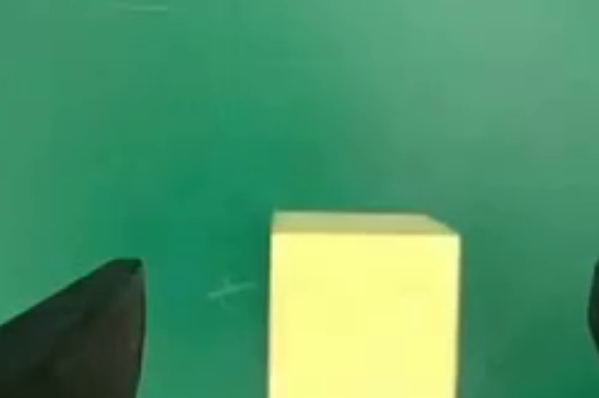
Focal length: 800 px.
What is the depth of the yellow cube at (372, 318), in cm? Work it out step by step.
Real size ≈ 3.0 cm
Edges: (268, 318), (459, 318)
Size in pixels = 459 − 268 = 191 px
Distance from the camera = focal length × real size ÷ size in pixels = 800 × 3.0 ÷ 191 = 12.6 cm
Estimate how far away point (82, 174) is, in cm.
16.1
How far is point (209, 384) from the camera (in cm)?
16.2
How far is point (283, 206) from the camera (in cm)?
16.0
